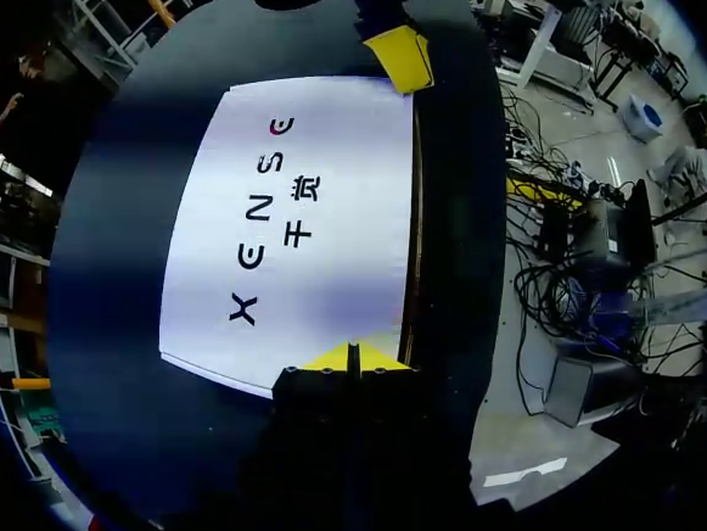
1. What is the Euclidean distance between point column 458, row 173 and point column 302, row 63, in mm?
About 185mm apart.
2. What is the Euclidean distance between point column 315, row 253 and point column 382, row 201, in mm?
About 40mm apart.
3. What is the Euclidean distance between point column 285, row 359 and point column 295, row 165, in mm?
About 99mm apart.
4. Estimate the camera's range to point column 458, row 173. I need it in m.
Maybe 0.161m.
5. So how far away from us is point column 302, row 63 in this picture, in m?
Roughly 0.192m.
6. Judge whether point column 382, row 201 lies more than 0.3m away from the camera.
No
